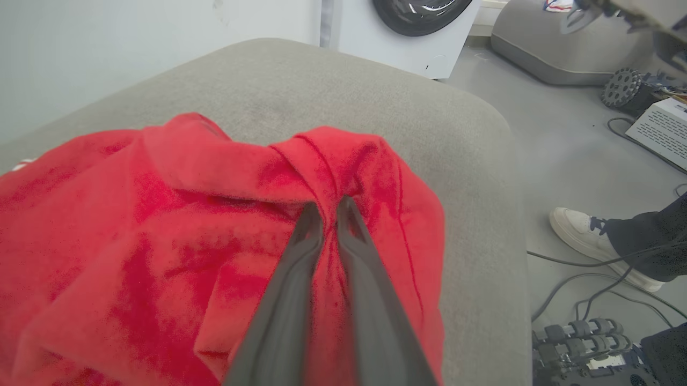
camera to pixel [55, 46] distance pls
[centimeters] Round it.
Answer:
36 centimeters
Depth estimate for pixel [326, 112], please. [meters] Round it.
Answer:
0.32 meters
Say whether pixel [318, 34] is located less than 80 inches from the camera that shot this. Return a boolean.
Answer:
True
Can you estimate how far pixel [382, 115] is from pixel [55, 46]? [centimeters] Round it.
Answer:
49 centimeters
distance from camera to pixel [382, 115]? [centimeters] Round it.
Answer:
34 centimeters
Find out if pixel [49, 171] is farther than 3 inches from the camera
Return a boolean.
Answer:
True
